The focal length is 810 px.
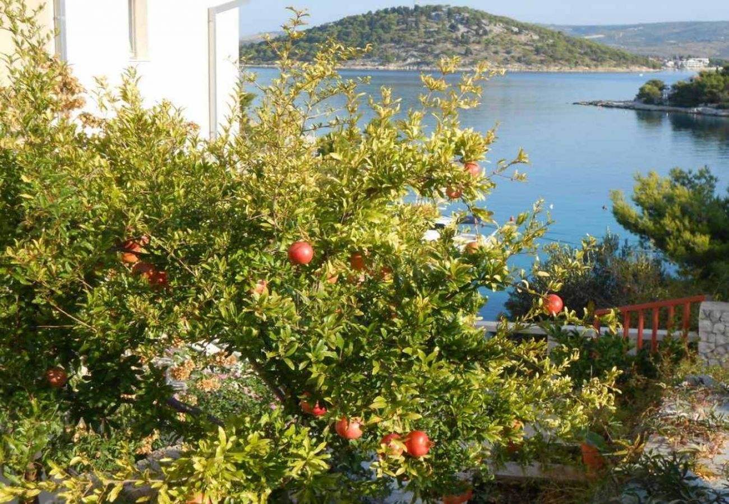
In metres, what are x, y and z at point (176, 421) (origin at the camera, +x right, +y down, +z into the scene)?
(-0.70, 0.63, 3.00)

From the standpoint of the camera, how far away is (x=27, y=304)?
287 centimetres

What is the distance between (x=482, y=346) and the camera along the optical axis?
9.05ft

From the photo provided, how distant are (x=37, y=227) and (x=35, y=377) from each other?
0.58 metres

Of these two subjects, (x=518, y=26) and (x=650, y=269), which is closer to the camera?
(x=650, y=269)

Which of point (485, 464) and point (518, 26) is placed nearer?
point (485, 464)

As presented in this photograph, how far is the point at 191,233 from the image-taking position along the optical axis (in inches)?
106

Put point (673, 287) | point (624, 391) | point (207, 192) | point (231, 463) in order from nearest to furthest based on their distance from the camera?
1. point (231, 463)
2. point (207, 192)
3. point (624, 391)
4. point (673, 287)

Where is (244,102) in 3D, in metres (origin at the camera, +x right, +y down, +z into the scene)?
(-0.51, -0.64, 3.47)

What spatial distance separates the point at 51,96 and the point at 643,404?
13.9 feet

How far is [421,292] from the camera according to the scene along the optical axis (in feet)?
8.63

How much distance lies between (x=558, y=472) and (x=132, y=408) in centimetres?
257

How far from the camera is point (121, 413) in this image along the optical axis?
323 cm

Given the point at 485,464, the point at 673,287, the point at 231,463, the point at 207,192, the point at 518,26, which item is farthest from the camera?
the point at 518,26

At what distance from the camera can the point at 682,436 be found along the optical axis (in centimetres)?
460

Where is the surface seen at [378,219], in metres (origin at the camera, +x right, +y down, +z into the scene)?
(0.05, -0.11, 2.75)

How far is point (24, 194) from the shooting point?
2590mm

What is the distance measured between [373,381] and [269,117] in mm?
993

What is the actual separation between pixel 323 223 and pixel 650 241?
11.6 m

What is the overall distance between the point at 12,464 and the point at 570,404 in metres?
2.07

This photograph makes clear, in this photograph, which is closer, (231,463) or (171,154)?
(231,463)

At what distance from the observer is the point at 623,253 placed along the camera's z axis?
13.1 metres

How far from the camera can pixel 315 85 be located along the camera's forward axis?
2.88 metres
